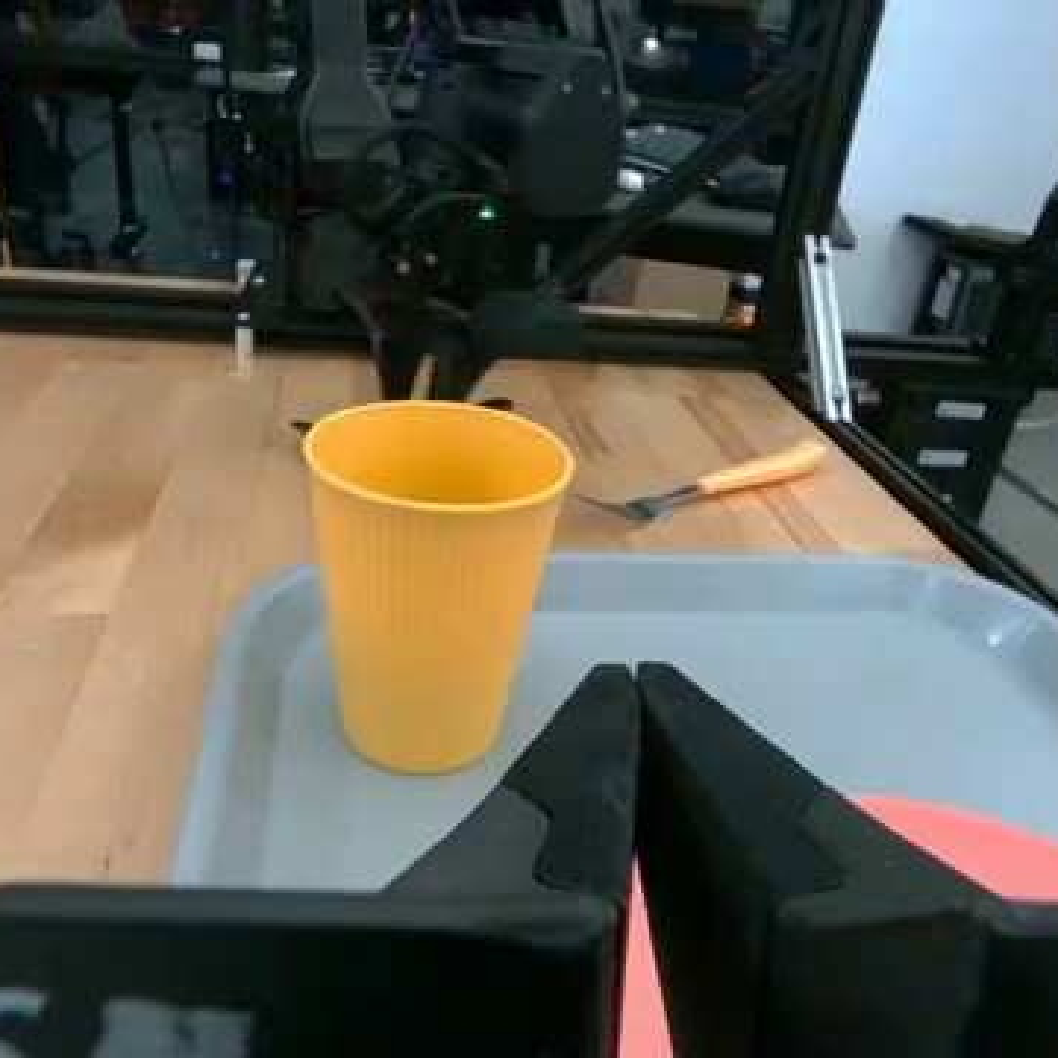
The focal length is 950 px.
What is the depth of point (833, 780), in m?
0.340
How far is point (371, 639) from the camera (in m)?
0.294
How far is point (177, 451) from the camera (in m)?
0.525
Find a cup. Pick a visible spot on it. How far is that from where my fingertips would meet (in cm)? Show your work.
Where the fingertips would meet: at (629, 704), depth ≈ 11.0 cm
Cup: at (436, 471), depth ≈ 32.6 cm
Forward = object depth − fingertip depth = 32.6 − 11.0 = 21.6 cm
Right of the fingertips ≈ -4.6 cm
Down from the fingertips ≈ -4.2 cm
Total distance = √(forward² + right² + down²) = √(21.6² + (-4.6)² + (-4.2)²) = 22.5 cm
